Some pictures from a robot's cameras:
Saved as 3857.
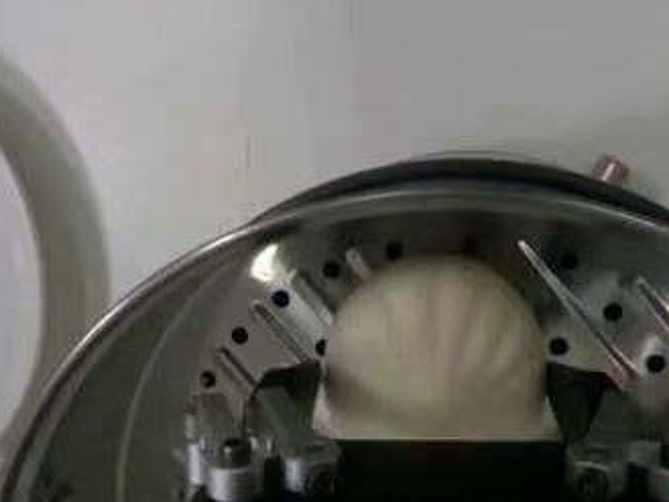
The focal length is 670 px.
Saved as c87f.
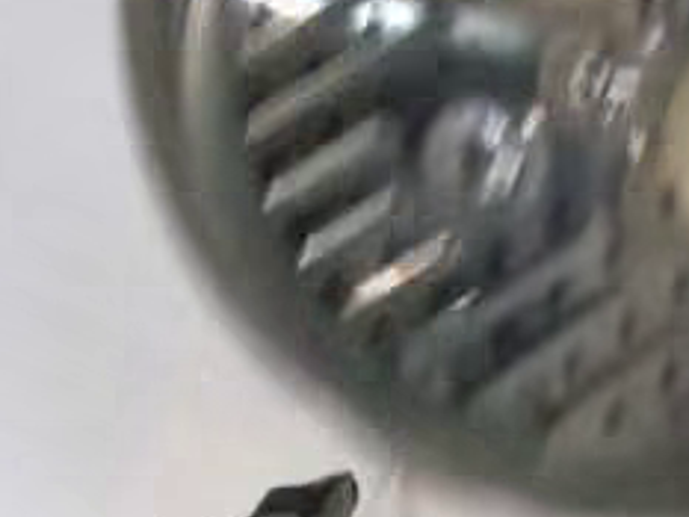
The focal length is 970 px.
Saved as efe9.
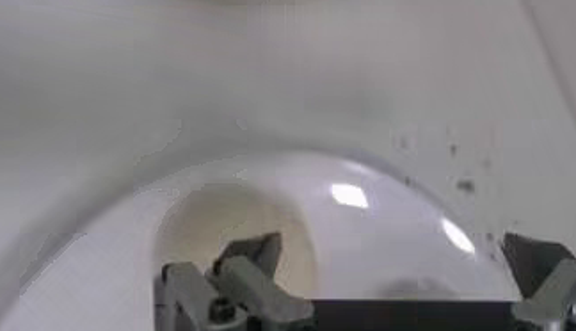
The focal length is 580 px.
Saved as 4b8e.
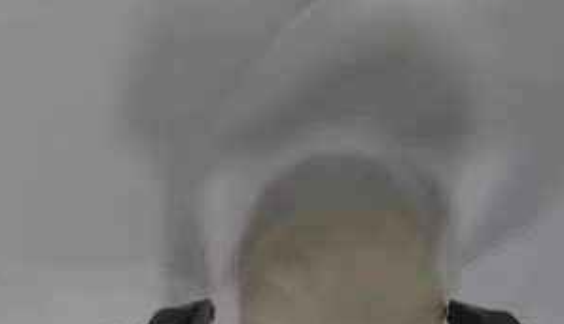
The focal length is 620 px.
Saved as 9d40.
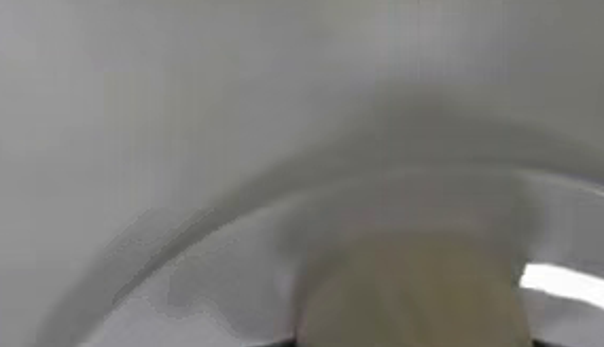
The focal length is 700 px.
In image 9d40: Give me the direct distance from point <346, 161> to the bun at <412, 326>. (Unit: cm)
6.7 cm

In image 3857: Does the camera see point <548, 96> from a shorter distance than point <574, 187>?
No

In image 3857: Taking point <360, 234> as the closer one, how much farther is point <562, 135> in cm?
11.4 cm

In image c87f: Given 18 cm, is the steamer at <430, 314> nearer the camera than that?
No

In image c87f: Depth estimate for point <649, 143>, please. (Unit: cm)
34.0 cm

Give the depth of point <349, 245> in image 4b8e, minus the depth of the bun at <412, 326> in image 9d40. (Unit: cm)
3.6 cm

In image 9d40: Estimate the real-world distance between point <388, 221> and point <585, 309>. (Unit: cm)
7.6 cm

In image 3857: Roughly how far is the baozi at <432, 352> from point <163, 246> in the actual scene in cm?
24.8 cm

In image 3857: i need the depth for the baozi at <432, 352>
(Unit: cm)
22.2 cm

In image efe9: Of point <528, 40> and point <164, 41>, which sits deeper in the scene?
Point <528, 40>

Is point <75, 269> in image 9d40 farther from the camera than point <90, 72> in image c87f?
No

